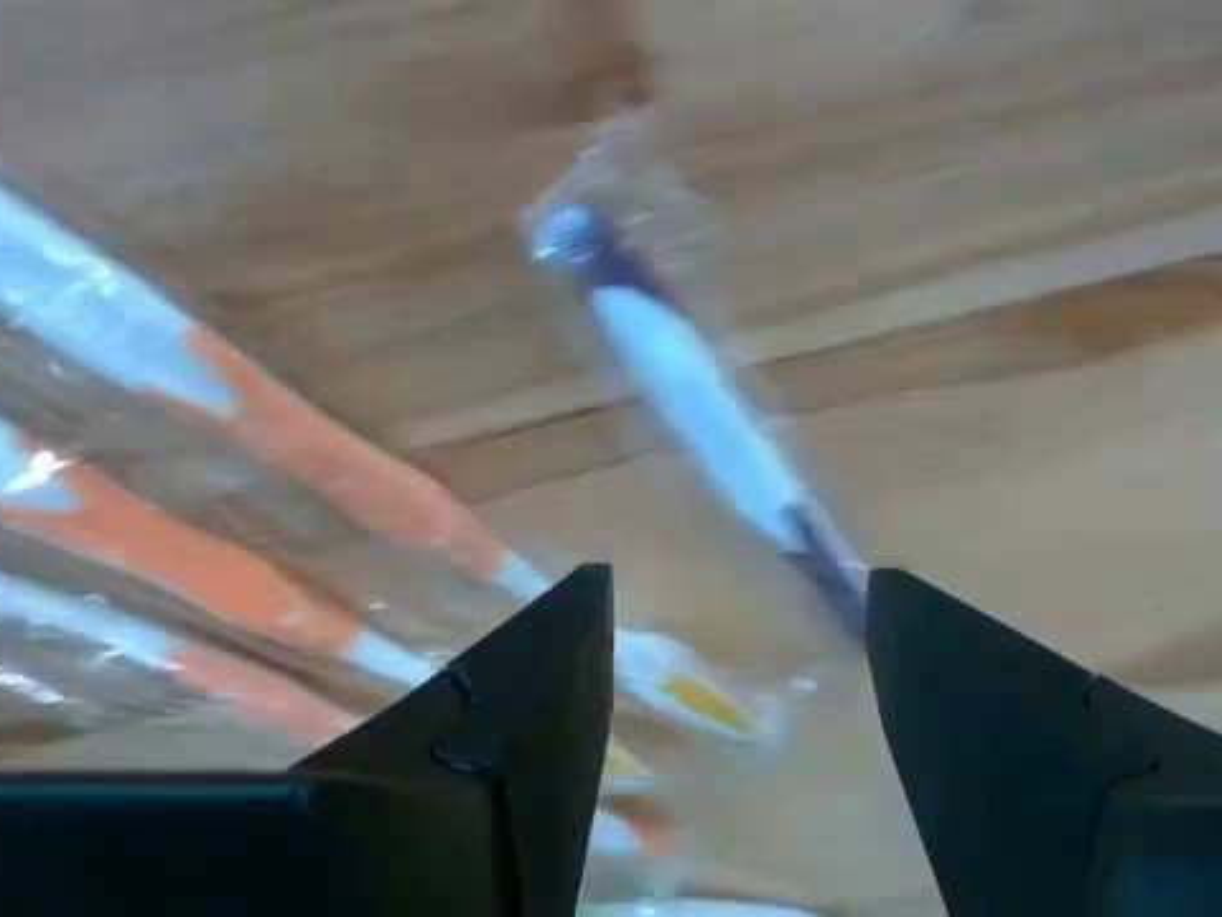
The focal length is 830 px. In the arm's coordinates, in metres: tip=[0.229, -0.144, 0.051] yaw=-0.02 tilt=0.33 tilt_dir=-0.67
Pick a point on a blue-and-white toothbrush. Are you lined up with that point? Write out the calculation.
Blue-and-white toothbrush: at (693, 406)
Going straight down, the gripper lands at: (654, 453)
Gap right in the image ≈ 0.007 m
Gap up in the image ≈ 0.009 m
Image right, in the arm's axes = (cos(yaw), sin(yaw)) = (cos(-0.02), sin(-0.02)) = (1.000, -0.020)
Image up, in the arm's axes = (-sin(yaw), cos(yaw)) = (0.020, 1.000)
Move = gap right * image right + gap up * image up = 0.007 * (1.000, -0.020) + 0.009 * (0.020, 1.000) = (0.007, 0.009) m
Target = tip + move = (0.229, -0.144) + (0.007, 0.009) = (0.236, -0.135) m
Length of the move = sqrt(0.007^2 + 0.009^2) = 0.011 m
Lined up (within 0.02 m)? 0.011 < 0.02, so yes
